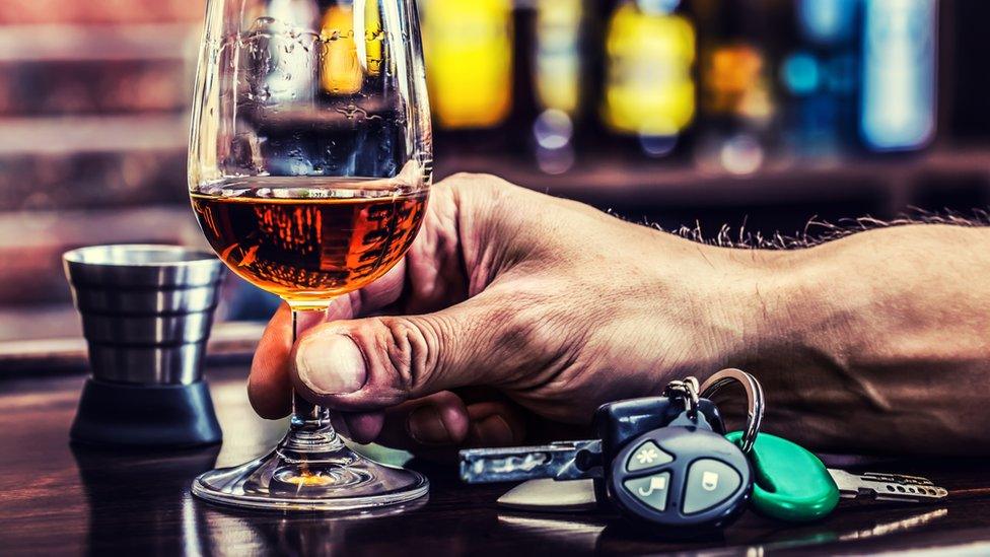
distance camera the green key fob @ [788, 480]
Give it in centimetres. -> Estimated at 48.9 cm.
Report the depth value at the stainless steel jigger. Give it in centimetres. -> Roughly 59.1 cm.
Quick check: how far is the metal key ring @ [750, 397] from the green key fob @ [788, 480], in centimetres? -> My estimate is 2.6 cm.
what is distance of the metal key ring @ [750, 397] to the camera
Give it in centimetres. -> 50.3 cm or so.
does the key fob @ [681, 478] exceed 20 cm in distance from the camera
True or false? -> True.
